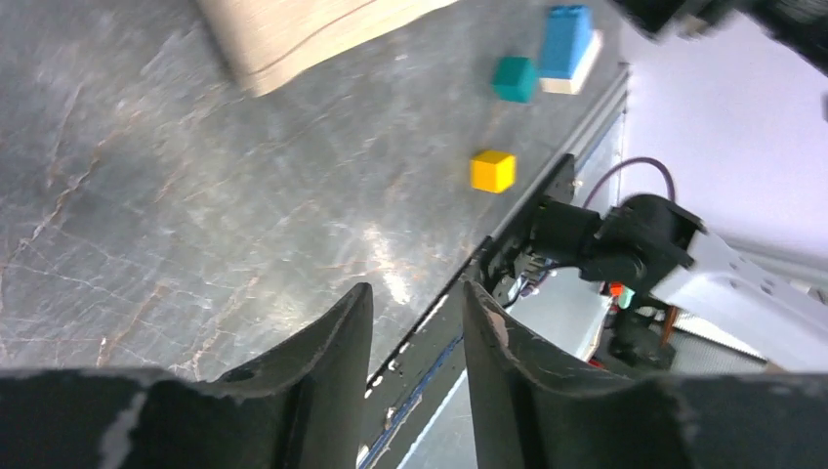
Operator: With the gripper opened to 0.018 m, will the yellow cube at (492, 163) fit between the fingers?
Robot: no
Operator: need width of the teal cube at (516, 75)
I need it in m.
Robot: roughly 0.035 m
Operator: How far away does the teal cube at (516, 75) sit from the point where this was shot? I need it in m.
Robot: The teal cube at (516, 75) sits about 0.325 m away.
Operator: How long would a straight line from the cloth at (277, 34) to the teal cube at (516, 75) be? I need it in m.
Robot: Estimated: 0.204 m.
